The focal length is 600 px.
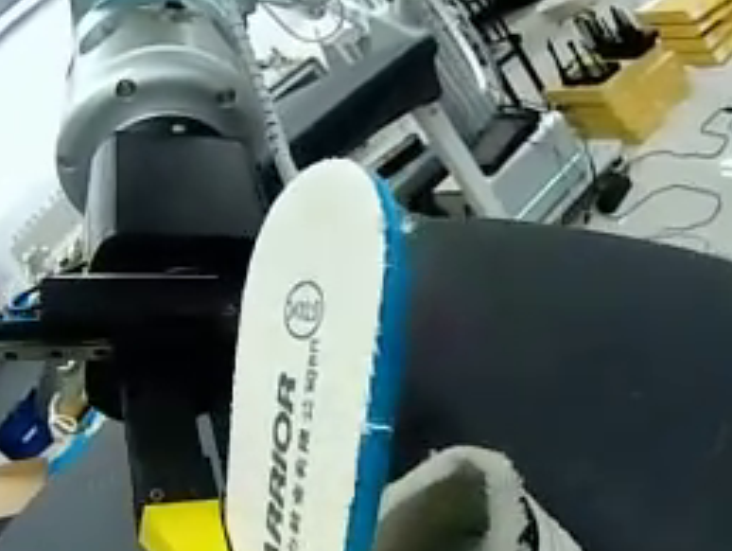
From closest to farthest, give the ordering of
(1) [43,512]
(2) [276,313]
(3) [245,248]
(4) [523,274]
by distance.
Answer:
(2) [276,313] → (3) [245,248] → (4) [523,274] → (1) [43,512]

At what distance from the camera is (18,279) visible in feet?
13.589

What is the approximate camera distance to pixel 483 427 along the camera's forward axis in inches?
9.28

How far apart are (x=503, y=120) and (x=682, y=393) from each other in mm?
1770

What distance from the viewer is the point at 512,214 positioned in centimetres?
169.2

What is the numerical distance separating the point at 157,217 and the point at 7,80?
4851mm

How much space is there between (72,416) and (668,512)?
1.250 metres

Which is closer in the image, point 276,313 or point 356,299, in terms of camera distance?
point 356,299

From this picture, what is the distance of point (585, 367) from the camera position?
0.229m

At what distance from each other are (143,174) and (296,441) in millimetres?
127

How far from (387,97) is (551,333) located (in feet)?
3.588

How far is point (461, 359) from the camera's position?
283mm

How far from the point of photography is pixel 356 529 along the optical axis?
102 mm

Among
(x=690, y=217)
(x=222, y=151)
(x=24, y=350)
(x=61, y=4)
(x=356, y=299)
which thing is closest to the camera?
(x=356, y=299)

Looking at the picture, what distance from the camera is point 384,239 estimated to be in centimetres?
10.5

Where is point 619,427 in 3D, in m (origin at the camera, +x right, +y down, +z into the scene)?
(0.091, 0.050, 0.194)

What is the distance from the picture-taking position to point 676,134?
6.146 feet

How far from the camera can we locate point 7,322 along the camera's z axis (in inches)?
6.42

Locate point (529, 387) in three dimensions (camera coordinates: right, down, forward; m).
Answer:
(0.068, 0.045, 0.238)

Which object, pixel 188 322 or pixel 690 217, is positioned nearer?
pixel 188 322

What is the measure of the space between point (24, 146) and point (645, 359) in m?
4.862

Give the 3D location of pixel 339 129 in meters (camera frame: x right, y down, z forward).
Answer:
(-0.054, -0.309, 1.235)
